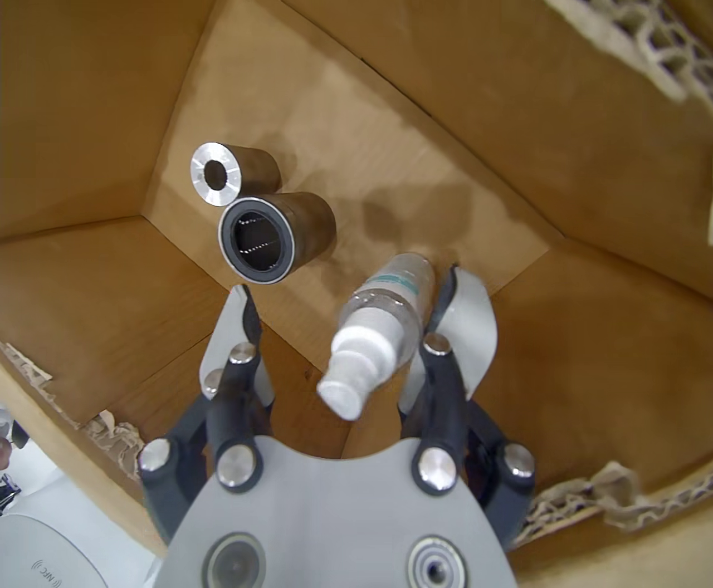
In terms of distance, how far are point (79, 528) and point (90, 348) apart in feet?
1.139

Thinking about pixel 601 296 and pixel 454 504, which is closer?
pixel 454 504

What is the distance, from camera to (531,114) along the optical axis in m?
0.067

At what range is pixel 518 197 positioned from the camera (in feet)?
0.539

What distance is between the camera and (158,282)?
0.219 metres

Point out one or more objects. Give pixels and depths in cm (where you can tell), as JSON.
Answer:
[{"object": "larger cylinder", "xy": [278, 233]}, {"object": "small spray bottle", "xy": [385, 324], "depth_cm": 9.2}, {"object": "smaller cylinder", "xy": [234, 170], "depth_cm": 16.1}]

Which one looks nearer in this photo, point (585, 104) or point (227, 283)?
point (585, 104)

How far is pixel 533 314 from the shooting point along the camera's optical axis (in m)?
0.138

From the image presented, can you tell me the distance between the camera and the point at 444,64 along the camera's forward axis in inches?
3.24

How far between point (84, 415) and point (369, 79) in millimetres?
255

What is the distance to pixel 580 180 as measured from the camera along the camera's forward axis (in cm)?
7.8

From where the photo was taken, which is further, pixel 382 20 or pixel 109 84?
pixel 109 84

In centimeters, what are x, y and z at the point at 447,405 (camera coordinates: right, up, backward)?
(2.8, -3.3, -7.0)

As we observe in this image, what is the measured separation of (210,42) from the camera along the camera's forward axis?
0.184 m

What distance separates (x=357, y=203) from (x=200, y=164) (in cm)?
10.6

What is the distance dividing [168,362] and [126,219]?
0.156 meters

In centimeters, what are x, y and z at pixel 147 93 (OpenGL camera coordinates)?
(-14.4, 13.8, -18.4)

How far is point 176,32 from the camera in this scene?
169 mm
